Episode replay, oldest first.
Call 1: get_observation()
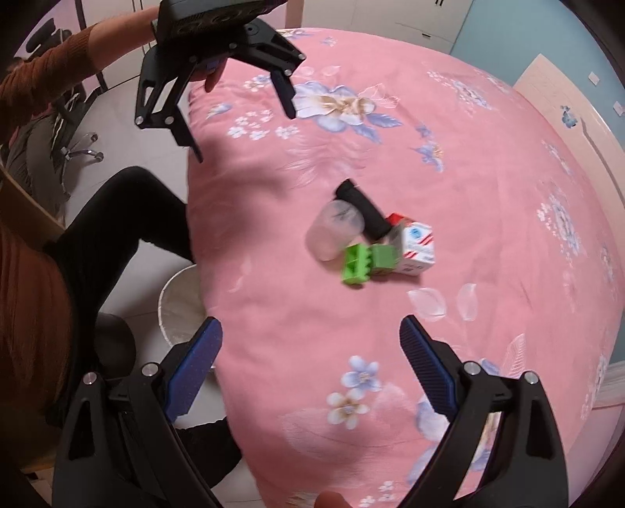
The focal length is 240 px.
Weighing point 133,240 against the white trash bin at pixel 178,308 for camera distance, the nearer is point 133,240.
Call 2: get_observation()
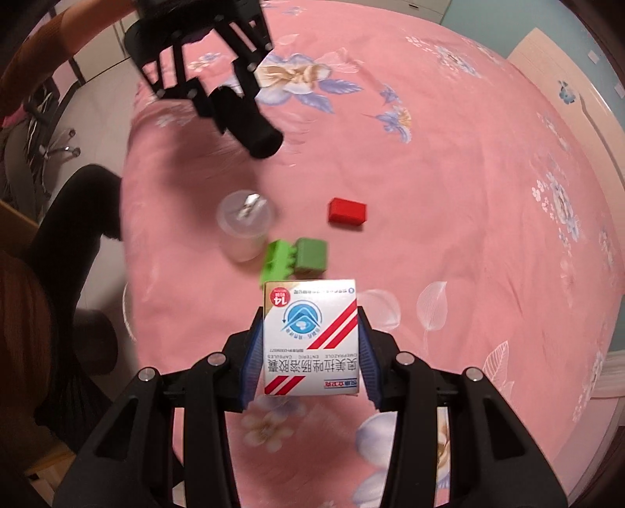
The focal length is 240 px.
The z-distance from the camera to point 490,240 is 28.0 cm.
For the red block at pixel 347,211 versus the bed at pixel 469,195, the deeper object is the bed.
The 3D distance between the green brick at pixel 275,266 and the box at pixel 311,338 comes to 11.9 cm.
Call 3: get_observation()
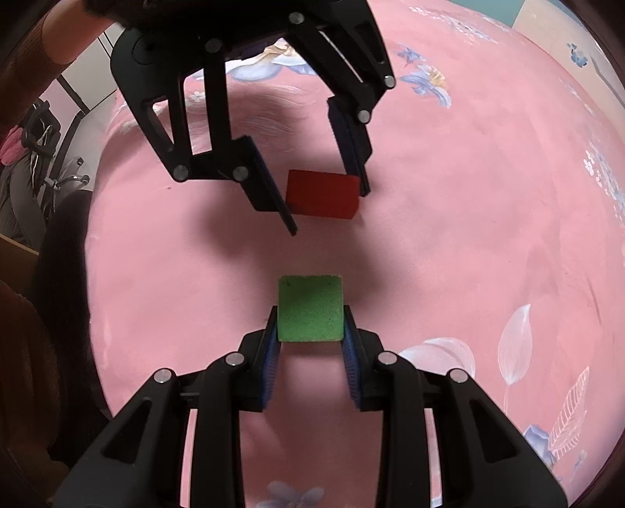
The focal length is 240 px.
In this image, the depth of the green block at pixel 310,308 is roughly 10.1 cm.
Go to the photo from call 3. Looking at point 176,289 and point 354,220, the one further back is point 354,220.
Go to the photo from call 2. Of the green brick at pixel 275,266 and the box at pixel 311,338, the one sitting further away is the green brick.
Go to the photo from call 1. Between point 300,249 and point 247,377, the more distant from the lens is point 300,249.
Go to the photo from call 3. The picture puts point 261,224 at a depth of 15.6 cm.
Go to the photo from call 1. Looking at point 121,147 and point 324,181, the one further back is point 121,147.
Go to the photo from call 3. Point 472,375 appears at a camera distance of 11.6 cm.
